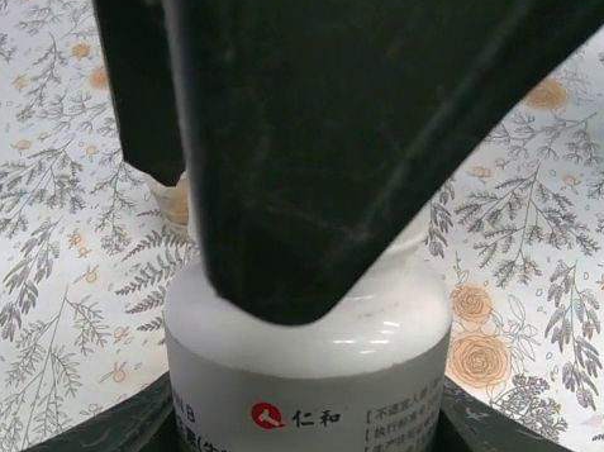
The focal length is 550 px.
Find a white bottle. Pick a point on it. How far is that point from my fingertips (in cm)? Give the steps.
Where the fingertips would meet: pixel (307, 365), depth ~ 14.9 cm
White bottle: pixel (307, 401), depth ~ 8.0 cm
Ahead = object depth - fingertip depth = 8.0 - 14.9 = -6.9 cm
Right of the fingertips ~ 0.1 cm
Down from the fingertips ~ -0.3 cm
Total distance = sqrt(ahead**2 + right**2 + down**2) = sqrt((-6.9)**2 + 0.1**2 + (-0.3)**2) = 6.9 cm
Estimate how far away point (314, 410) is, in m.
0.081
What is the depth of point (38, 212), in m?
0.453
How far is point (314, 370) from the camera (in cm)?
7.9
